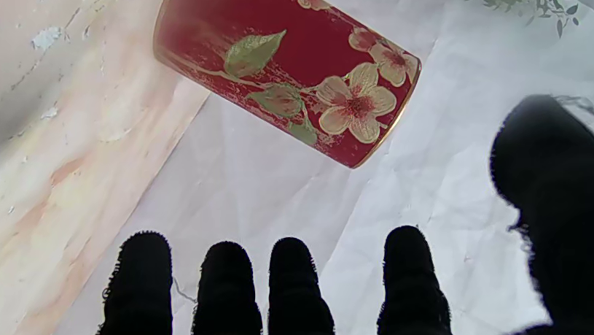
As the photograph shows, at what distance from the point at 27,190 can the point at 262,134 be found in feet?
1.141

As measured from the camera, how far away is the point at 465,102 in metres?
0.630

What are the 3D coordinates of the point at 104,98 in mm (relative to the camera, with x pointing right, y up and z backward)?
(-123, 44, -252)

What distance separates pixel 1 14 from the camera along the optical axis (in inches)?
5.44

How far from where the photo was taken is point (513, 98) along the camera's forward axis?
660 mm

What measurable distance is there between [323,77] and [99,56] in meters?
0.134

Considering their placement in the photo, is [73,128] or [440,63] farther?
[440,63]

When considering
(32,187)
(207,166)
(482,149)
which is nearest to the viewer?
(32,187)

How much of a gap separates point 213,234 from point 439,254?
0.293 meters

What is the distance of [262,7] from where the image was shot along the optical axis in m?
0.257

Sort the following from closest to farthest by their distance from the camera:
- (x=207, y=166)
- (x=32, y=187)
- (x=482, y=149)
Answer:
(x=32, y=187) < (x=207, y=166) < (x=482, y=149)

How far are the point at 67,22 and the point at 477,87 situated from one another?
621 mm

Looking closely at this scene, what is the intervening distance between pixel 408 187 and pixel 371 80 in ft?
1.055

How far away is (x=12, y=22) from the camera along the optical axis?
0.145 m

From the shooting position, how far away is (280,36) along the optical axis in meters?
0.258

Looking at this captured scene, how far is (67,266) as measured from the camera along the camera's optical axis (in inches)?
14.00

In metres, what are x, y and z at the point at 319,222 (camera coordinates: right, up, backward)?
(0.029, -0.070, -0.513)

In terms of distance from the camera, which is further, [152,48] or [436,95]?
[436,95]

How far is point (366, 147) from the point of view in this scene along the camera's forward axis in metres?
0.279

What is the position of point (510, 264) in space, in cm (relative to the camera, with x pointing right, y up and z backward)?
(28.6, -13.0, -53.8)

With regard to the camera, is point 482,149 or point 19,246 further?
point 482,149

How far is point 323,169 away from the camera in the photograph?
0.543 m

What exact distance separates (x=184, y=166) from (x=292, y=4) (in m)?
0.303
